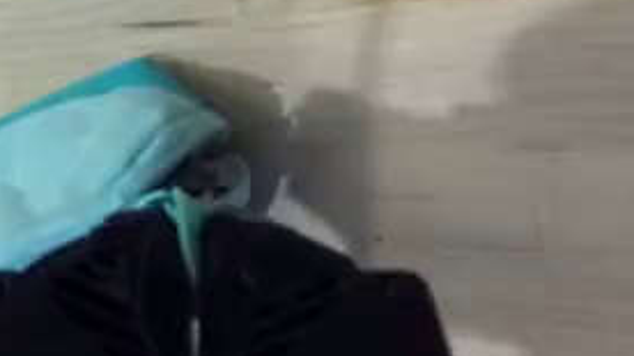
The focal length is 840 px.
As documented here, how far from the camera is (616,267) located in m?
0.263

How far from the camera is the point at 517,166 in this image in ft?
0.868

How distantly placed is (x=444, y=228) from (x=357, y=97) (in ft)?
0.163

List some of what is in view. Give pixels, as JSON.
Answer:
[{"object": "thin teal strip", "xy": [189, 233]}]

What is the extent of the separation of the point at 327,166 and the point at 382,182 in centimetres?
1.9

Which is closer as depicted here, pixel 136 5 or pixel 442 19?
pixel 442 19

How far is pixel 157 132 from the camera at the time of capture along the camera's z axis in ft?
0.825

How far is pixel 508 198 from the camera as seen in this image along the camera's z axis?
0.268m

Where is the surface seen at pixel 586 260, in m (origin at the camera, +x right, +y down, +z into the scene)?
(0.079, 0.024, 0.265)

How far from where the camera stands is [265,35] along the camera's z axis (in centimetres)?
27.8

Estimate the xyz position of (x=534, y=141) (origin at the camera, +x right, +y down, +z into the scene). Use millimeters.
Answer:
(63, -11, 262)

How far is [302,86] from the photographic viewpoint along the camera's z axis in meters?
0.278

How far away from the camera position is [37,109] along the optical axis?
0.300 metres

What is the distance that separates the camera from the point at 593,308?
0.268 m

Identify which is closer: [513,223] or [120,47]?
[513,223]

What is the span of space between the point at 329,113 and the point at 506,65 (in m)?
0.056

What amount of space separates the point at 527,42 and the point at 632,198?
0.054 m
